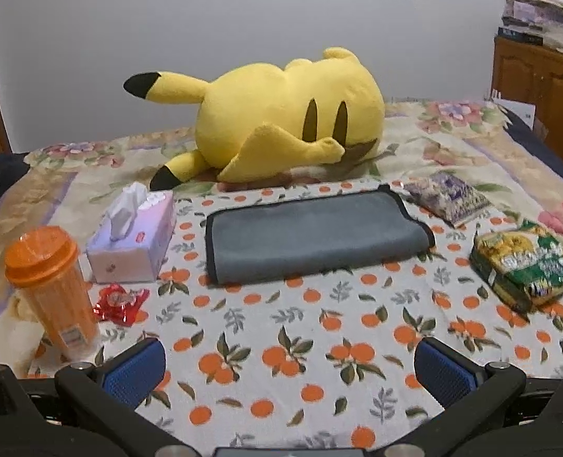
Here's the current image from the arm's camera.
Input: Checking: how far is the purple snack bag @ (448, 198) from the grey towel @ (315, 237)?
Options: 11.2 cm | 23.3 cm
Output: 23.3 cm
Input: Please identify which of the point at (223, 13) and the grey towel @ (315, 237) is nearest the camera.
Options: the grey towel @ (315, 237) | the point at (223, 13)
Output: the grey towel @ (315, 237)
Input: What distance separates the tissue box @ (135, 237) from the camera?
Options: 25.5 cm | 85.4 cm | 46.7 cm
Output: 46.7 cm
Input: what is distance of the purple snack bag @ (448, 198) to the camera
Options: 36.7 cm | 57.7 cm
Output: 57.7 cm
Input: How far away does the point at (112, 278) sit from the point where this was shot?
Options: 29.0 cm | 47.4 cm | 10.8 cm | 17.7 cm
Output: 47.4 cm
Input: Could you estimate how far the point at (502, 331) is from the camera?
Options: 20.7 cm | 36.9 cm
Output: 36.9 cm
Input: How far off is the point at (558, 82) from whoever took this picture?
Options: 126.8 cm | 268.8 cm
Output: 126.8 cm
